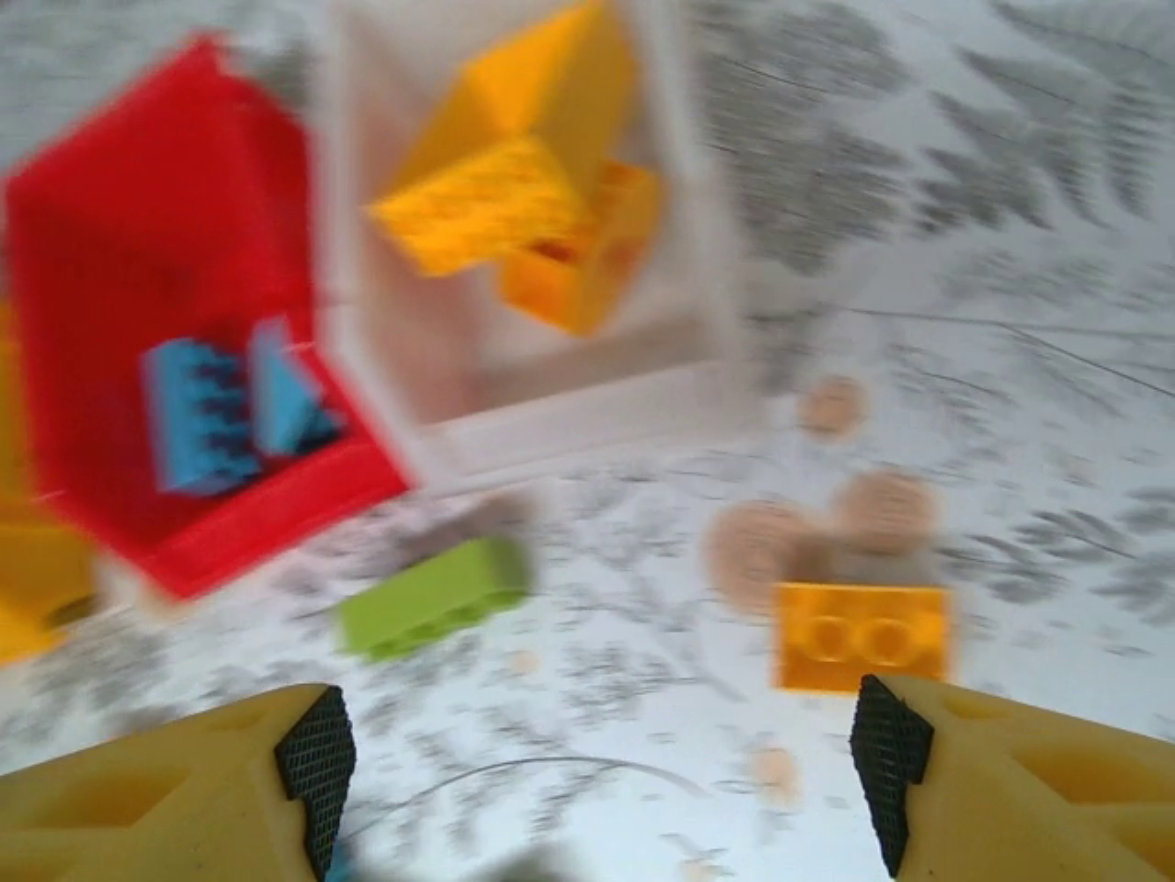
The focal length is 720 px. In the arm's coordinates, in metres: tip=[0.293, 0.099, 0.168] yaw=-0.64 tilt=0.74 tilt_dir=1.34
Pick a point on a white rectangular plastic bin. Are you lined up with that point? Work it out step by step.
White rectangular plastic bin: at (480, 394)
Going straight down, the gripper lands at: (759, 649)
Error right in the picture ≈ -0.100 m
Error up in the picture ≈ 0.096 m
Picture right, in the arm's axes = (cos(yaw), sin(yaw)) = (cos(-0.64), sin(-0.64)) = (0.802, -0.597)
Picture up, in the arm's axes = (-sin(yaw), cos(yaw)) = (0.597, 0.802)
Move = error right × picture right + error up × picture up = -0.100 × (0.802, -0.597) + 0.096 × (0.597, 0.802) = (-0.023, 0.137) m
New position = tip + move = (0.293, 0.099) + (-0.023, 0.137) = (0.270, 0.236) m
Distance to move = √((-0.023)² + 0.137²) = 0.139 m
Lined up (within 0.02 m)? 0.139 ≥ 0.02, so no
